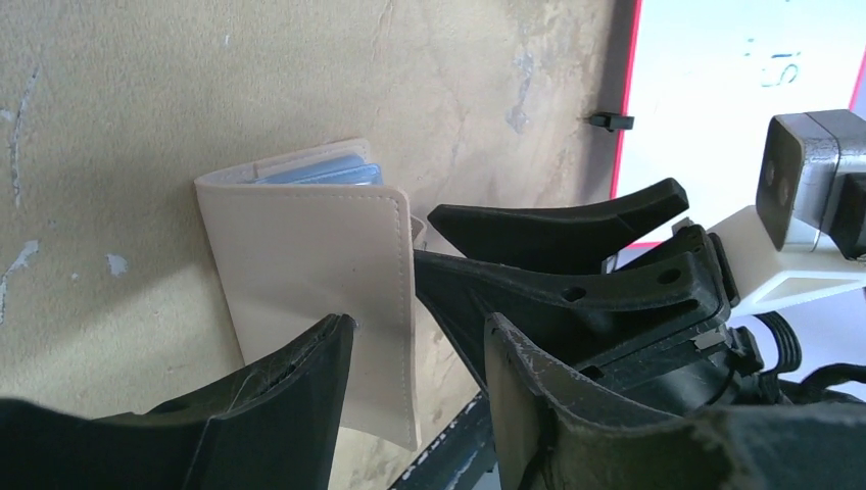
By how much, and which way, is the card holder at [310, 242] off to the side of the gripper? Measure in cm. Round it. Left: 3cm
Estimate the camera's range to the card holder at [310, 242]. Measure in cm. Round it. About 14cm
